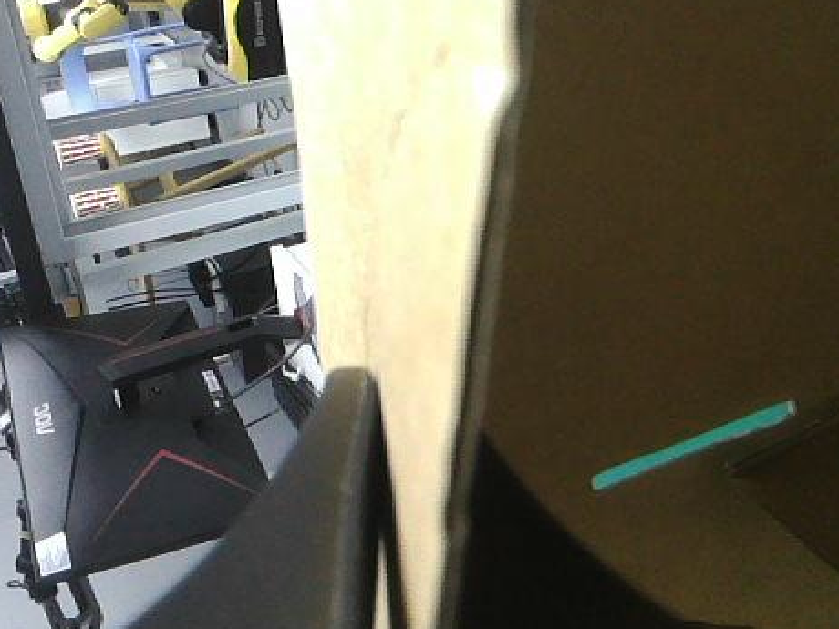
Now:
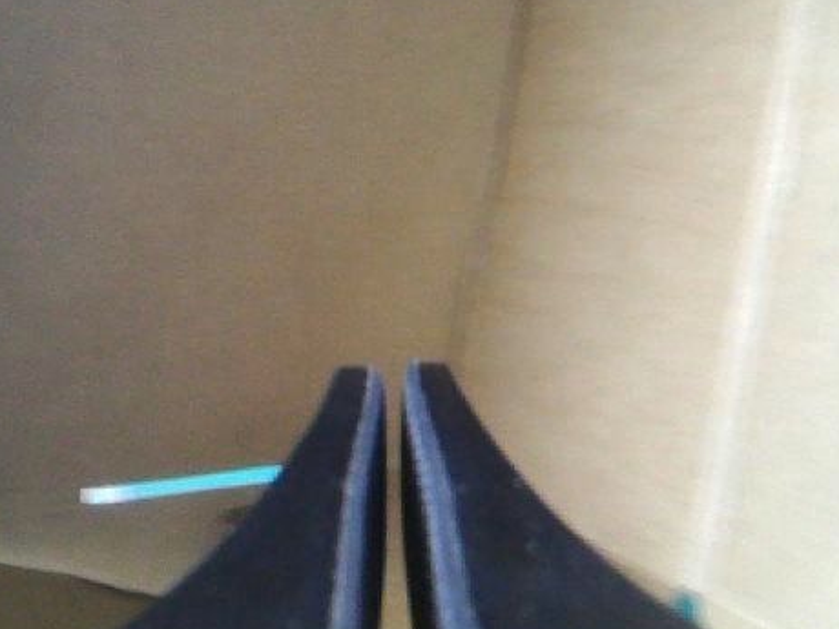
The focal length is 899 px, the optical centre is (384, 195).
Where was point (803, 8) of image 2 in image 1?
out of view
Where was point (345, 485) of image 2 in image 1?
on the gripper
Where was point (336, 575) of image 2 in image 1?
on the gripper
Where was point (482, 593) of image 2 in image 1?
on the gripper
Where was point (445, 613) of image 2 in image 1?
on the gripper
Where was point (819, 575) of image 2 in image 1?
out of view
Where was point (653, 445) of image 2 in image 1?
out of view
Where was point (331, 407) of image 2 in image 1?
on the gripper
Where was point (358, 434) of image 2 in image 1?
on the gripper
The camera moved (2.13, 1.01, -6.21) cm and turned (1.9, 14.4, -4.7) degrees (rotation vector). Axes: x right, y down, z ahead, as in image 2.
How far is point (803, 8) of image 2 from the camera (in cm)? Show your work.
In image 1: out of view, so can't triangulate
Depth by eye ≈ 23.7 cm
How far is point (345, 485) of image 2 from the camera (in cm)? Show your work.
In image 1: it moves with the camera, so can't triangulate
Depth by eye ≈ 8.6 cm
